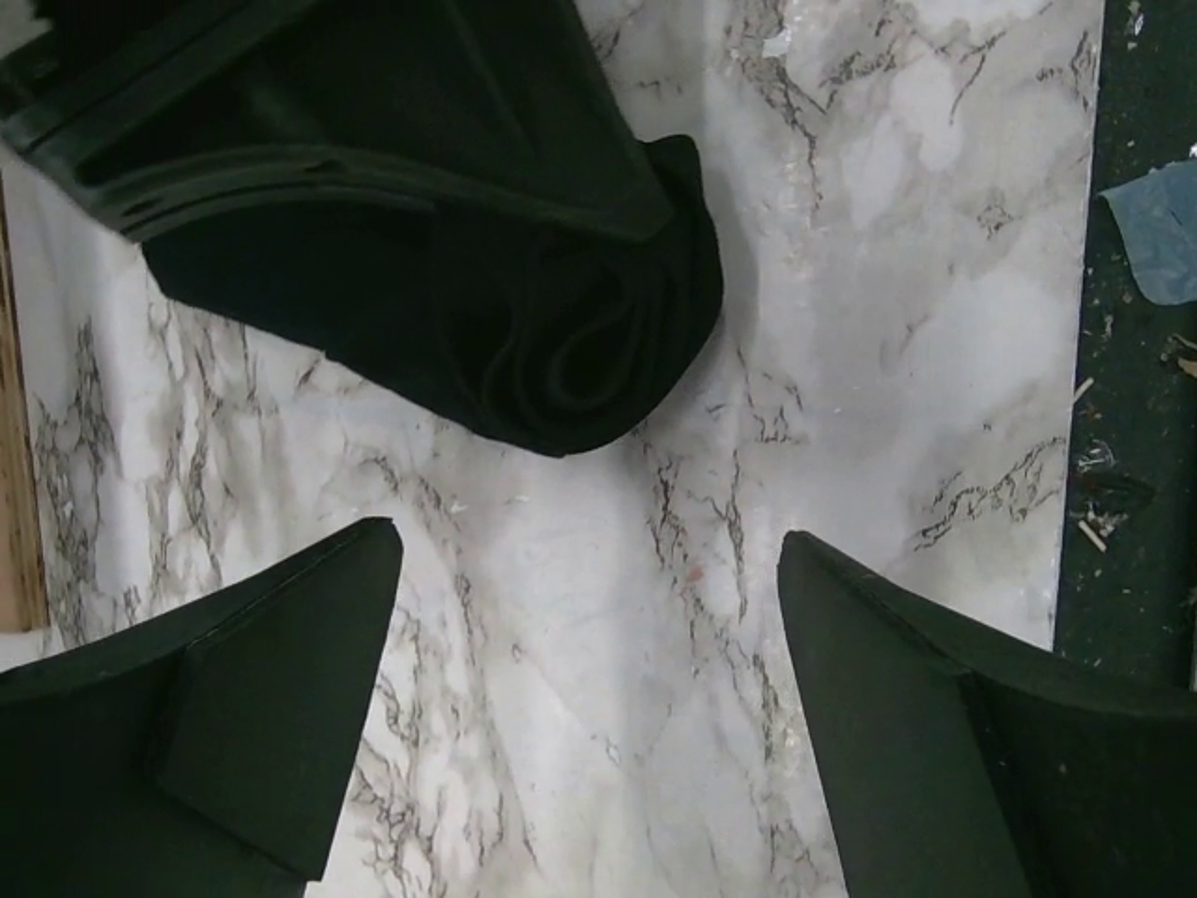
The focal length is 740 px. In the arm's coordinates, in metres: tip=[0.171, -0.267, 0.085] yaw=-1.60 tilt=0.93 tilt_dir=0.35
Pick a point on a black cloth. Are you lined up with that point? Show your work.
Black cloth: at (543, 335)
Where the gripper would land if it went straight down: (689, 516)
Offset right in the image ≈ -0.017 m
Offset up in the image ≈ 0.047 m
Image right, in the arm's axes = (cos(yaw), sin(yaw)) = (cos(-1.60), sin(-1.60)) = (-0.029, -1.000)
Image up, in the arm's axes = (-sin(yaw), cos(yaw)) = (1.000, -0.029)
Move = offset right * image right + offset up * image up = -0.017 * (-0.029, -1.000) + 0.047 * (1.000, -0.029) = (0.047, 0.016) m
Target = tip + move = (0.171, -0.267) + (0.047, 0.016) = (0.218, -0.251) m
Length of the move = sqrt(0.047^2 + 0.016^2) = 0.050 m
Lined up (within 0.02 m)? 0.050 >= 0.02, so no
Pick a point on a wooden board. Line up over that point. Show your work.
Wooden board: at (23, 565)
Where the gripper would land if it went straight down: (689, 516)
Offset right in the image ≈ -0.331 m
Offset up in the image ≈ -0.038 m
Image right, in the arm's axes = (cos(yaw), sin(yaw)) = (cos(-1.60), sin(-1.60)) = (-0.029, -1.000)
Image up, in the arm's axes = (-sin(yaw), cos(yaw)) = (1.000, -0.029)
Move = offset right * image right + offset up * image up = -0.331 * (-0.029, -1.000) + (-0.038) * (1.000, -0.029) = (-0.028, 0.332) m
Target = tip + move = (0.171, -0.267) + (-0.028, 0.332) = (0.143, 0.065) m
Length of the move = sqrt((-0.028)^2 + 0.332^2) = 0.333 m
Lined up before moving (within 0.02 m)? 0.333 >= 0.02, so no
